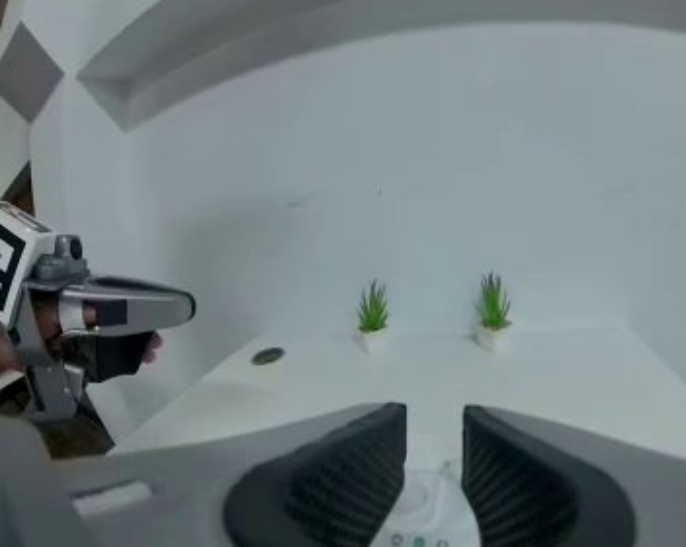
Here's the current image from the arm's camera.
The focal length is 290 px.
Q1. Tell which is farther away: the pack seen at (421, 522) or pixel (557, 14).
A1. pixel (557, 14)

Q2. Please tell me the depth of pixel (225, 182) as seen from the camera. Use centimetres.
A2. 66.0

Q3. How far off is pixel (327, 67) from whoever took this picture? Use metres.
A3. 0.497

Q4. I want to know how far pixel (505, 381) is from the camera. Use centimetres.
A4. 37.5

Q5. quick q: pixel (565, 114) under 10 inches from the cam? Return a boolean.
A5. false

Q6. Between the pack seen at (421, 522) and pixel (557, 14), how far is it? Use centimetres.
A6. 70.3

